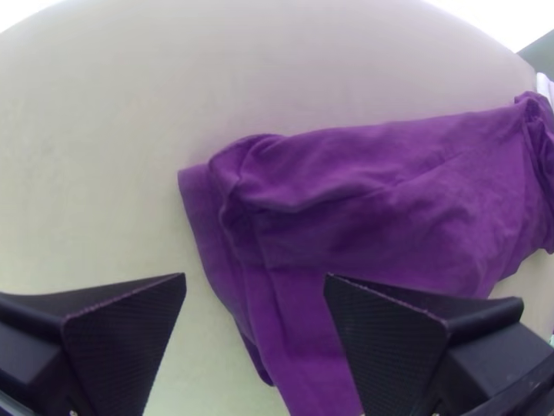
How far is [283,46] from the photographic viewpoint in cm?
18.2

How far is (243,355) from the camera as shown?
148 millimetres

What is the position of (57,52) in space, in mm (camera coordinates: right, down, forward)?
(-182, -136, 137)

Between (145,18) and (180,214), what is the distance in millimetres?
170

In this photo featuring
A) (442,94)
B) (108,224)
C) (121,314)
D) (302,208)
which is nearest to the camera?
(121,314)

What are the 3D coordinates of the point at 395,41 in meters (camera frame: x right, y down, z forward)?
(0.127, -0.171, 0.216)

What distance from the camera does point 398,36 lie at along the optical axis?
0.721 ft

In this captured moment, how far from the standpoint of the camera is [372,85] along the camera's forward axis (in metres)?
0.197

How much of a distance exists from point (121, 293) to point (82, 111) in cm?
15.4

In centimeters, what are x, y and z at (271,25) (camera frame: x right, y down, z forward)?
(-0.1, -15.1, 18.3)

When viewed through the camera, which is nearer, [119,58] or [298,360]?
[298,360]

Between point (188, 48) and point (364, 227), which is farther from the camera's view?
point (188, 48)

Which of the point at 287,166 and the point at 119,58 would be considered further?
the point at 119,58

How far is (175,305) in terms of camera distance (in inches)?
3.71

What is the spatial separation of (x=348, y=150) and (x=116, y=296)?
11.1 centimetres

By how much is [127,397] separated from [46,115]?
0.640 feet

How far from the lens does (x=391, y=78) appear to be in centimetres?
20.4

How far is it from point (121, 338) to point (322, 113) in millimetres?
178

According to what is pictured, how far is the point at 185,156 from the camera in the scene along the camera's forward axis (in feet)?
0.508

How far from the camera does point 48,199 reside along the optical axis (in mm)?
129

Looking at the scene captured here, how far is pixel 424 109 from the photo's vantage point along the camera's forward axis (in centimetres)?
21.0

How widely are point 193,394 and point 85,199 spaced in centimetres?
14.6

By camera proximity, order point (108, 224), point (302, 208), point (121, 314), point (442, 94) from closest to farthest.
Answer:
point (121, 314)
point (302, 208)
point (108, 224)
point (442, 94)
